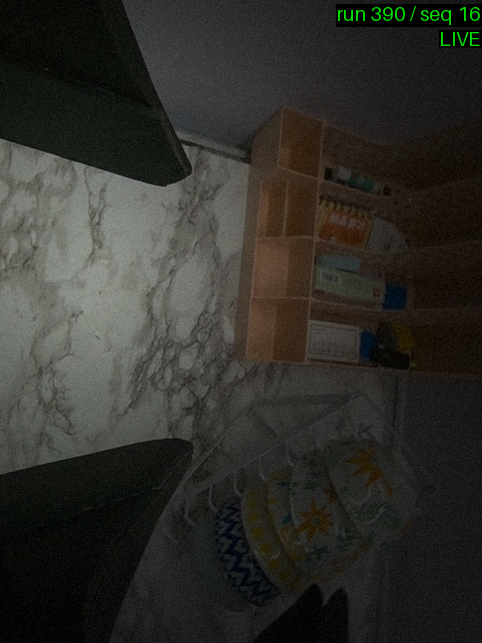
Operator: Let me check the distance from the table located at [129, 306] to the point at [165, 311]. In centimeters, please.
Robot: Approx. 4.7 centimeters.
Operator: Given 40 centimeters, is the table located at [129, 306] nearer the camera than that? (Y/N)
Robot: N.
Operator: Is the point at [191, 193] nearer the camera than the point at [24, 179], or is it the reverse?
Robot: The point at [24, 179].
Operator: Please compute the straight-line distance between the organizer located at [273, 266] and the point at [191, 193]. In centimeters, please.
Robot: Approx. 14.9 centimeters.
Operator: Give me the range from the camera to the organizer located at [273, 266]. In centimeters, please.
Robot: Approx. 61.7 centimeters.
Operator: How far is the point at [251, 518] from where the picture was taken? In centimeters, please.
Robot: Approx. 44.6 centimeters.
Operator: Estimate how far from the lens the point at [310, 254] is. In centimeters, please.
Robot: Approx. 57.5 centimeters.
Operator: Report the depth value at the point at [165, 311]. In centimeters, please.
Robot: Approx. 57.7 centimeters.
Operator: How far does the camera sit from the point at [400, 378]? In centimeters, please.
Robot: Approx. 73.4 centimeters.
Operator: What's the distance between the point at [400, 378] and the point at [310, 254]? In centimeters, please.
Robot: Approx. 29.9 centimeters.
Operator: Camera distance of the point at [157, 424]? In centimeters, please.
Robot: Approx. 56.2 centimeters.
